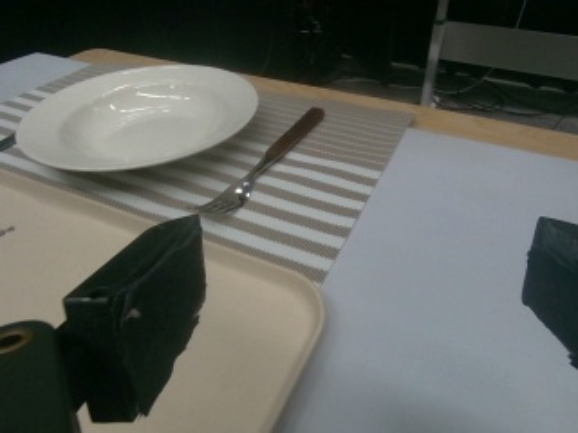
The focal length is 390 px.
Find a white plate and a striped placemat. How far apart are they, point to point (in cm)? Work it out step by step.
White plate: at (138, 118), depth ≈ 41.3 cm
Striped placemat: at (291, 226), depth ≈ 29.7 cm
Gap in the image plane ≈ 20.5 cm
Depth gap = 41.3 - 29.7 = 11.6 cm
Straight-line distance = √(gap in the image plane² + depth gap²) = √(20.5² + 11.6²) = 23.6 cm
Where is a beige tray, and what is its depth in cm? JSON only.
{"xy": [9, 275], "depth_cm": 25.8}
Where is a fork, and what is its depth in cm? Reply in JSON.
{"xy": [230, 201], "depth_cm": 31.6}
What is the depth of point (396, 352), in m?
0.22
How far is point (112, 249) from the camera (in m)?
0.28
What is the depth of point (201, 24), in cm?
141.6
